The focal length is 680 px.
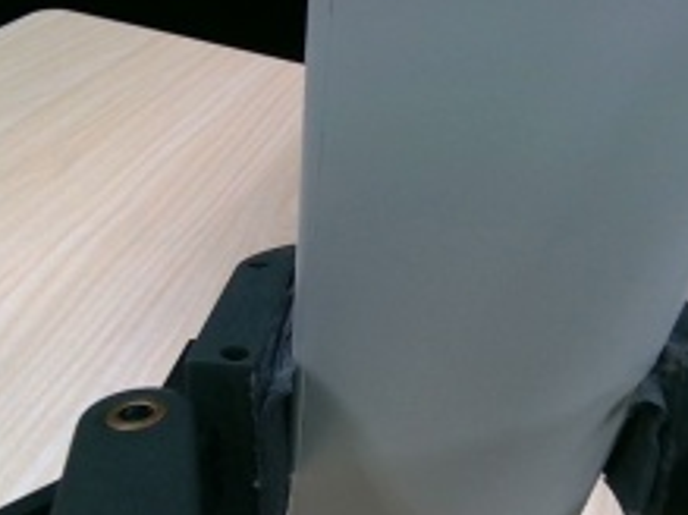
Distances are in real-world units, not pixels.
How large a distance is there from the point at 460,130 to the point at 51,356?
317mm

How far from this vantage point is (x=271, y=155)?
0.488 m

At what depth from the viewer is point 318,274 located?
7.4cm

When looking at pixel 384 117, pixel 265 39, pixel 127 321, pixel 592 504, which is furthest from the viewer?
pixel 265 39

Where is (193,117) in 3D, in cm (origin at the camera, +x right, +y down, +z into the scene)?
(-11.2, -10.5, 52.0)

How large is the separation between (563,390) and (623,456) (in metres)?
0.019

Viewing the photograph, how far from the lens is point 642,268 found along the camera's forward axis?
0.222 feet

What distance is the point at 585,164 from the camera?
0.061m

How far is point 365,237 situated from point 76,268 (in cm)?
34.7

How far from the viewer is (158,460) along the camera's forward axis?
6.5cm

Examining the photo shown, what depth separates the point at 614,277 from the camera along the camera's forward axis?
0.068 meters

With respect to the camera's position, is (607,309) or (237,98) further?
(237,98)

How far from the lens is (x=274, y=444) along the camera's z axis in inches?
3.24

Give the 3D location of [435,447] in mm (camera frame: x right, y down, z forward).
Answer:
(11, 23, 82)

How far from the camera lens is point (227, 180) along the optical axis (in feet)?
1.507

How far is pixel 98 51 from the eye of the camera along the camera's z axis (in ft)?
1.951

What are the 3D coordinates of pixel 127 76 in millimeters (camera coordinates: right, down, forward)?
(-173, -145, 562)

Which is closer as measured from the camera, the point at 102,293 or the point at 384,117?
the point at 384,117

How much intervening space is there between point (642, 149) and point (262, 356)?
4.6cm

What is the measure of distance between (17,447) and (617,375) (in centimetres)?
28.5

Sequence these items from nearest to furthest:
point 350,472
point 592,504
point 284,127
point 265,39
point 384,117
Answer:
1. point 384,117
2. point 350,472
3. point 592,504
4. point 284,127
5. point 265,39

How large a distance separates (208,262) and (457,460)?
1.071 ft

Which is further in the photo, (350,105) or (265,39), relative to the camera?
(265,39)
